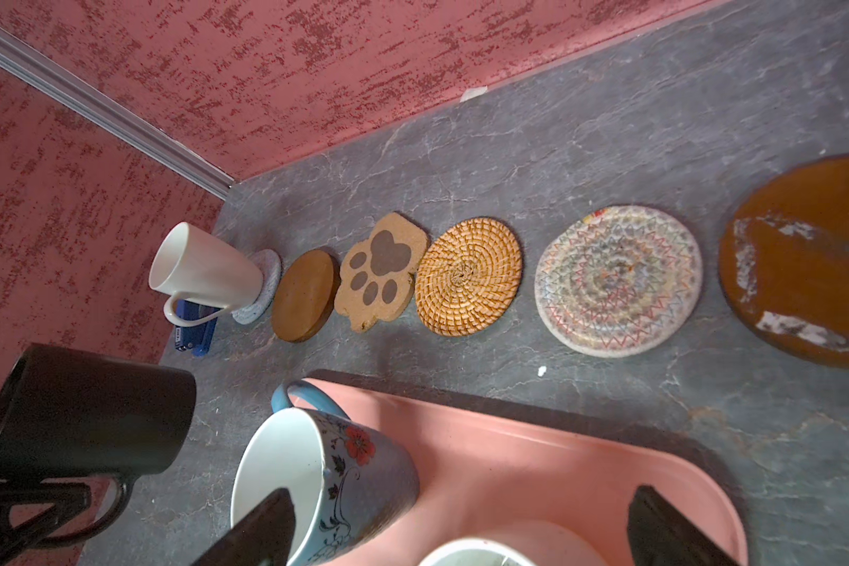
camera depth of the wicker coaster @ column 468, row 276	31 centimeters
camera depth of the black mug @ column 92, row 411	24 centimeters
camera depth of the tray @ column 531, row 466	24 centimeters
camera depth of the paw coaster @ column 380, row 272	37 centimeters
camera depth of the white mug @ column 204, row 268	42 centimeters
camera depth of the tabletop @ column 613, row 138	29 centimeters
